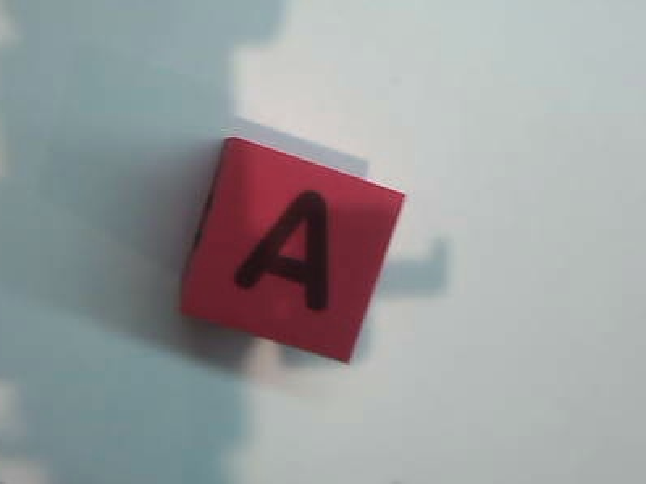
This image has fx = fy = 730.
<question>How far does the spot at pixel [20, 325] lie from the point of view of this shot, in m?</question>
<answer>0.240 m</answer>
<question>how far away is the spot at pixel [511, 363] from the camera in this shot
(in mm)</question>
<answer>274 mm</answer>
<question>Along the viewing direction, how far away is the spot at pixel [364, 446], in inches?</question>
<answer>10.5 in</answer>
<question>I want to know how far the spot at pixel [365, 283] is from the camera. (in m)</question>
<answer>0.206 m</answer>
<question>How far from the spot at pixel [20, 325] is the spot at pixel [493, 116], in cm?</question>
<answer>17.7 cm</answer>
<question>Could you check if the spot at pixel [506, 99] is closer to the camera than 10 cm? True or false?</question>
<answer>False</answer>
